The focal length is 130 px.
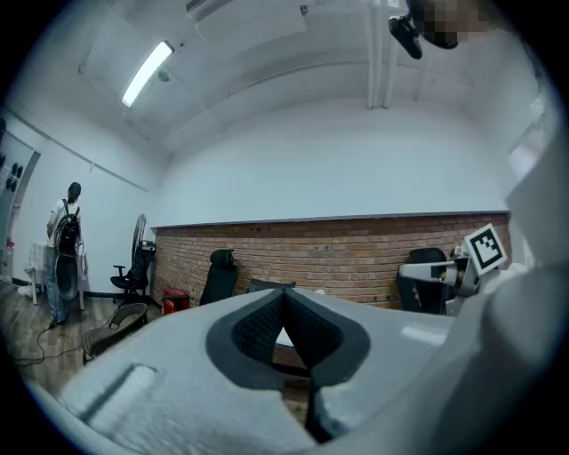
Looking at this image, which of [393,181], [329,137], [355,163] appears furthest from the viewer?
[329,137]

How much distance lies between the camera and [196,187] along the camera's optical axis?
1.645 meters

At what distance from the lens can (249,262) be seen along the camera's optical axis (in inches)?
49.42

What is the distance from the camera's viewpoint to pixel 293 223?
1.218 m

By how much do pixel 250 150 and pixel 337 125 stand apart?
102.4 cm

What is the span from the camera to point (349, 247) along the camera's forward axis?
101.8cm

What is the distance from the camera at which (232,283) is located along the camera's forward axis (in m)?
0.993

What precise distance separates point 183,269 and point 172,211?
3.066 feet

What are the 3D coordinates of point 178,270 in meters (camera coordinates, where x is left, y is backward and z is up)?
(1.512, -1.568, -0.631)

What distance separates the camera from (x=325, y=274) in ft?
3.356

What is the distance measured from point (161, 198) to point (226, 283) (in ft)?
7.633

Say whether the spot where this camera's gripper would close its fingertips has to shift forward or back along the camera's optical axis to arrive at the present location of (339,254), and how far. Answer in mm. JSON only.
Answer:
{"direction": "forward", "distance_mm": 921}

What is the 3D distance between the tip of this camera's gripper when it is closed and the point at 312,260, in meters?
1.026

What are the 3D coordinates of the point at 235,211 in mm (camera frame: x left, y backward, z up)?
(493, -1289, 145)

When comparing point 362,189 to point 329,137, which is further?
point 329,137

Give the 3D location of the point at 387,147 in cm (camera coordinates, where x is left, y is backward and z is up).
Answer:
(-94.6, -95.1, 73.4)

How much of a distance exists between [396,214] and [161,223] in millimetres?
3053

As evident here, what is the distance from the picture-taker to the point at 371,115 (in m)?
1.079

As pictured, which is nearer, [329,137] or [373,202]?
[373,202]

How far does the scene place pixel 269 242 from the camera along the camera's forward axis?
1.245m

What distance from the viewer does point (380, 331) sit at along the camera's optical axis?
43mm

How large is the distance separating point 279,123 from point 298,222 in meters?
1.284

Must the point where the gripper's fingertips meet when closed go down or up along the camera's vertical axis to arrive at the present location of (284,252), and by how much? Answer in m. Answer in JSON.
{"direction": "down", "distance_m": 0.182}

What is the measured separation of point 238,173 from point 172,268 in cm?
172.1

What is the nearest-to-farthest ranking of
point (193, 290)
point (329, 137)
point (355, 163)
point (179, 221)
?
point (355, 163) → point (329, 137) → point (193, 290) → point (179, 221)

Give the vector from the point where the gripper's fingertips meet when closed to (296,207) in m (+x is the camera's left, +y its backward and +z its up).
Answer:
(-0.091, -0.983, 0.210)

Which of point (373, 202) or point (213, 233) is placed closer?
point (373, 202)
